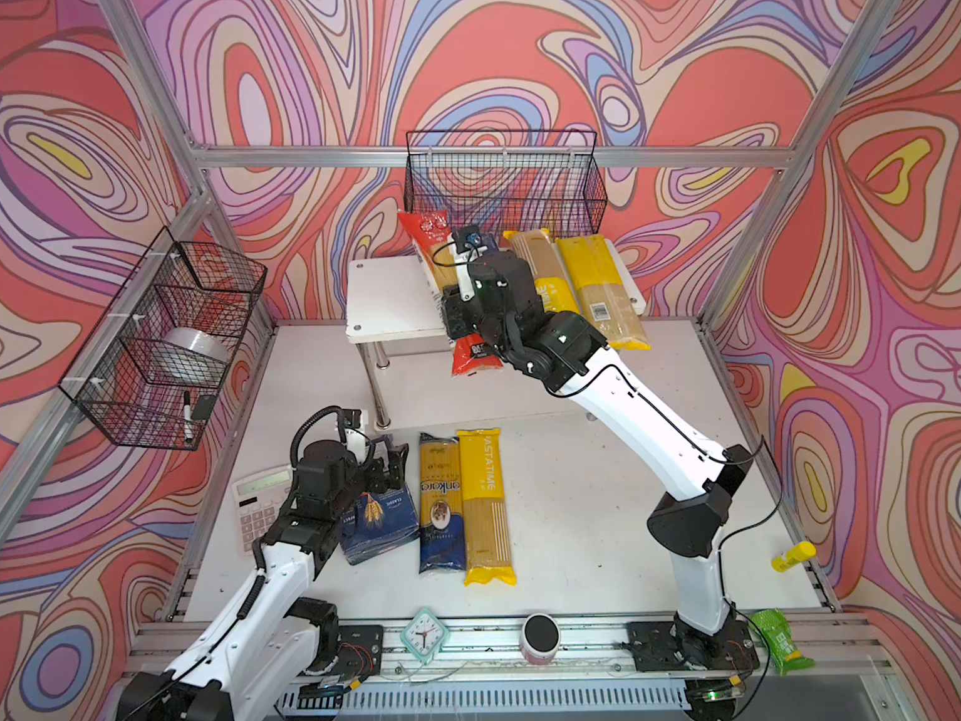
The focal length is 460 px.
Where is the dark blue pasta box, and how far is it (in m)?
(379, 521), 0.820 m
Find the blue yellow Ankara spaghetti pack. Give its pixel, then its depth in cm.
(443, 536), 84.6 cm
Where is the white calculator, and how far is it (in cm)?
(259, 497), 89.1 cm
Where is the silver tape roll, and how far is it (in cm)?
(213, 345), 74.7 cm
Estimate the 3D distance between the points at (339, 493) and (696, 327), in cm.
104.6
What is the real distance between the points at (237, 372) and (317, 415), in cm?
62.8
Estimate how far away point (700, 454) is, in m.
0.482
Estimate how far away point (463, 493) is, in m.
0.912
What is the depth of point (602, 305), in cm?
73.8
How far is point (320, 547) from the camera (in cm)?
59.8
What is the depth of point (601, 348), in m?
0.514
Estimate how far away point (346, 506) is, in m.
0.688
